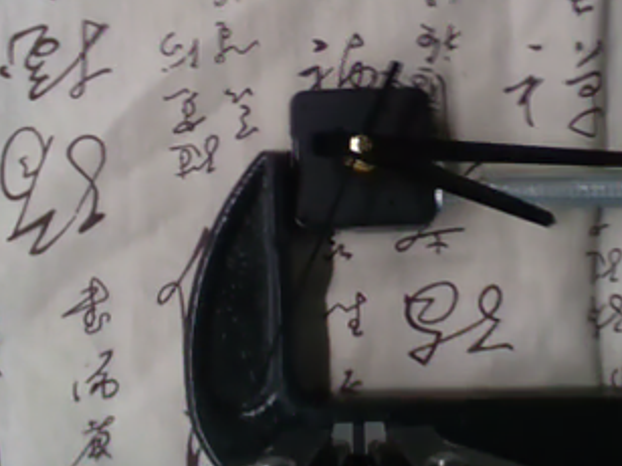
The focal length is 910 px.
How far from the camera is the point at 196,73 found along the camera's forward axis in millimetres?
367

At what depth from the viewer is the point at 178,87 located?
1.205ft

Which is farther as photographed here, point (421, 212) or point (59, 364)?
point (59, 364)

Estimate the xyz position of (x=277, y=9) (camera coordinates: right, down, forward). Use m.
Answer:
(-0.013, -0.091, 0.366)

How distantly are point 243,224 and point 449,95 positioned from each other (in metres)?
0.098

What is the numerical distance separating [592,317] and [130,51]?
0.214 metres

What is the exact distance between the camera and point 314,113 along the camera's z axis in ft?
1.137

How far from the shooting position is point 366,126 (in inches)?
13.49

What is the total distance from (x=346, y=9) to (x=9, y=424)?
0.696 ft

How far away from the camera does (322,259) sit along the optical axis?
36.4 cm

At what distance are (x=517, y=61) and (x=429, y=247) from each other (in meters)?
0.084

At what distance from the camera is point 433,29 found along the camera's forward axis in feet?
1.193

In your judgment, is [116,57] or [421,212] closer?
[421,212]

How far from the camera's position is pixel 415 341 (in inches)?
14.35

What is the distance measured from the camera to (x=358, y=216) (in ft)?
1.124

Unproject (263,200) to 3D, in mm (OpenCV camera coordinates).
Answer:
(-18, -12, 351)

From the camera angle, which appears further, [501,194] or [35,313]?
[35,313]

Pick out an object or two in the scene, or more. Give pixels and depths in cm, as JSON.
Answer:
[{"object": "black C-clamp", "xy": [229, 337], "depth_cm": 35.3}, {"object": "clock", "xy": [368, 156], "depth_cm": 33.5}]
